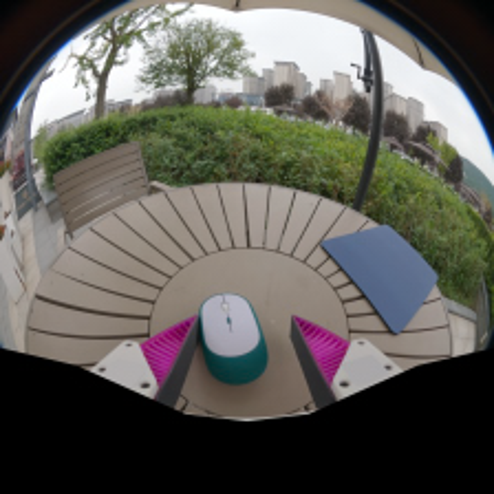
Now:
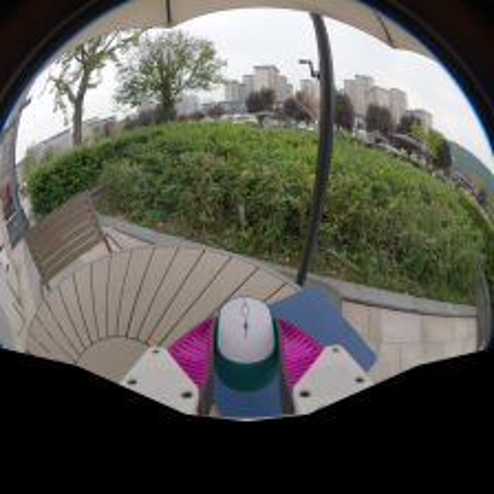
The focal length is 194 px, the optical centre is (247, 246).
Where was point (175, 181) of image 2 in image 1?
[208, 157]
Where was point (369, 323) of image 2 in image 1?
hidden
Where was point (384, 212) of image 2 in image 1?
[405, 206]
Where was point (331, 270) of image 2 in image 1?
hidden
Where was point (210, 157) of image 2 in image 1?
[246, 137]
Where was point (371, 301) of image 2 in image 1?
hidden
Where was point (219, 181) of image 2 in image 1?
[254, 161]
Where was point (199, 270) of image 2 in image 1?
[299, 202]
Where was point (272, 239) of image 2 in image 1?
hidden
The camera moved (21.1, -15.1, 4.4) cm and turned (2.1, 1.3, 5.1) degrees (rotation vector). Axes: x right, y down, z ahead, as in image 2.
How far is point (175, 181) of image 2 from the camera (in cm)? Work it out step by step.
Same point in image 1: (208, 157)
Lens distortion: too large to triangulate
Depth ≈ 187.7 cm
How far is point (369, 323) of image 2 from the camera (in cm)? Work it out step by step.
Same point in image 1: hidden, so can't triangulate
Depth ≈ 108.1 cm
